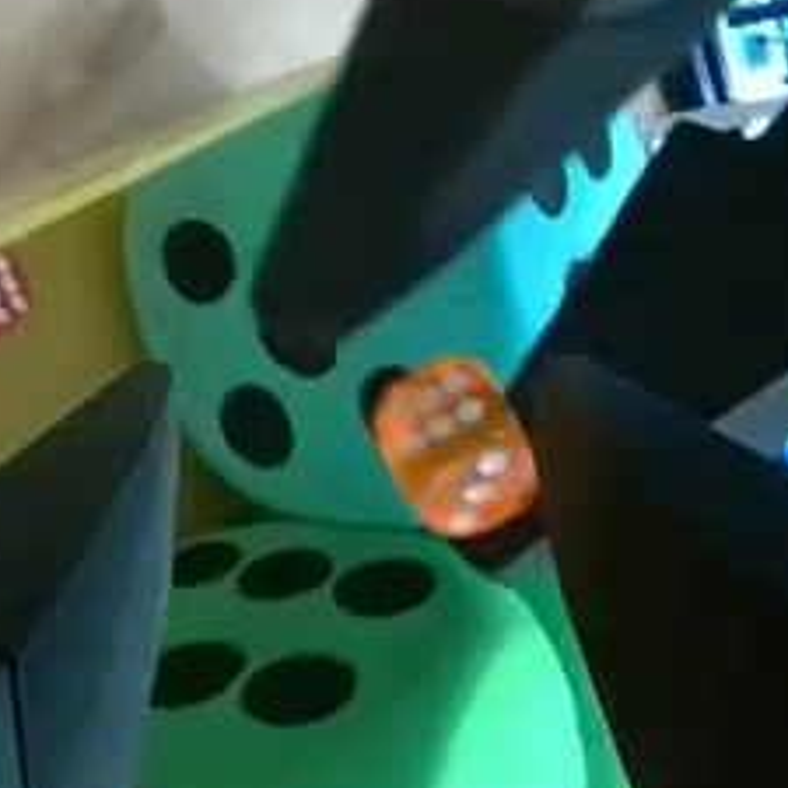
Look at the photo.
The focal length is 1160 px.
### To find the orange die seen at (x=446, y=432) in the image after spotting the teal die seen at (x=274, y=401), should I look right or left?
right

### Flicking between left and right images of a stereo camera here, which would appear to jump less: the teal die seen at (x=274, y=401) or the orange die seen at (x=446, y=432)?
the teal die

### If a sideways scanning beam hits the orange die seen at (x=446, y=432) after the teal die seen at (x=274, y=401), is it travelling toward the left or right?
right

